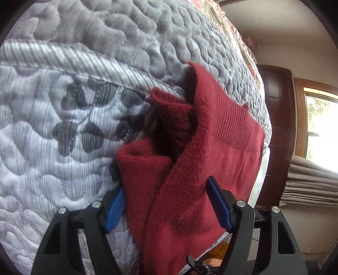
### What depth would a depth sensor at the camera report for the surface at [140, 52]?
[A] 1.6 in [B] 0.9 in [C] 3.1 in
[C] 3.1 in

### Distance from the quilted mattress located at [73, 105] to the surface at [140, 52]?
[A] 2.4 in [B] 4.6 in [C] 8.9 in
[A] 2.4 in

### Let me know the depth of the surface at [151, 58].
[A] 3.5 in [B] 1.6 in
[A] 3.5 in

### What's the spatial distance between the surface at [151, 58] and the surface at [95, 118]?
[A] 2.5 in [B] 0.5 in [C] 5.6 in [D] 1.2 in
[A] 2.5 in

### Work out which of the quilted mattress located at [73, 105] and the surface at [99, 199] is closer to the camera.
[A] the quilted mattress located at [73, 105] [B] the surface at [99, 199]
[A] the quilted mattress located at [73, 105]

